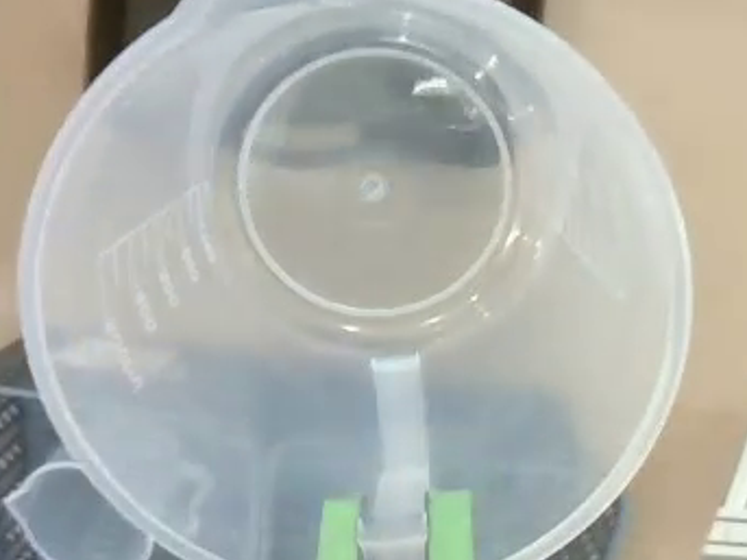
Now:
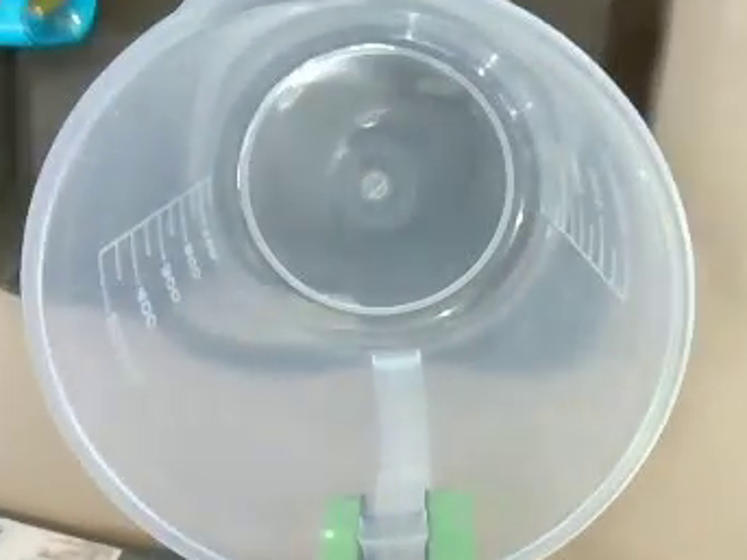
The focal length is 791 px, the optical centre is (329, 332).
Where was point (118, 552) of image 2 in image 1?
[173, 352]
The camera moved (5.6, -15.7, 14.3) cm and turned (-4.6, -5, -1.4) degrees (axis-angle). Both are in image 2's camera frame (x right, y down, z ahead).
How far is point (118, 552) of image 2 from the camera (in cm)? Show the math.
Match in image 1: (173, 352)
Lens distortion: too large to triangulate
Depth ~ 42.5 cm
